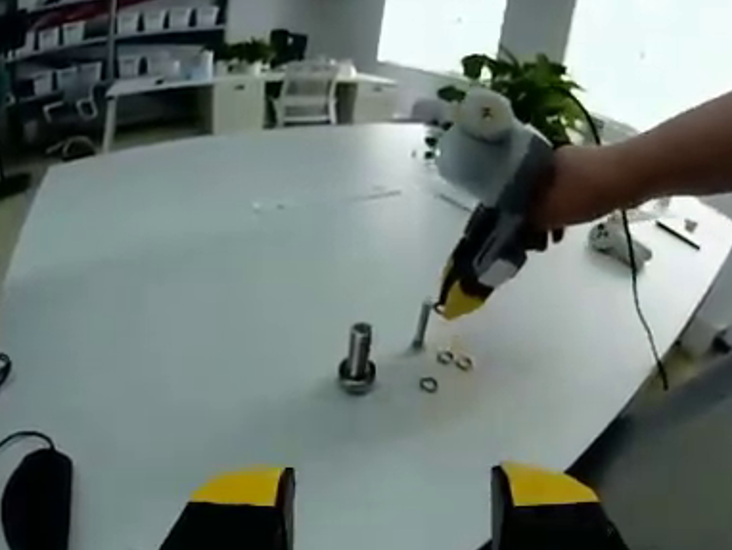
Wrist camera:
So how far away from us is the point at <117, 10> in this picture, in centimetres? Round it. ~396 cm
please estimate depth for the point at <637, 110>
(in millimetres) ~2417 mm
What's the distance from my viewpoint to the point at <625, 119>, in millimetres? ~2521 mm
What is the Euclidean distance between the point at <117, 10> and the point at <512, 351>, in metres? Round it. ~6.35 m
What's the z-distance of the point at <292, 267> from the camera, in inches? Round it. ~22 in
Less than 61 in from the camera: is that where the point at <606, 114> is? No
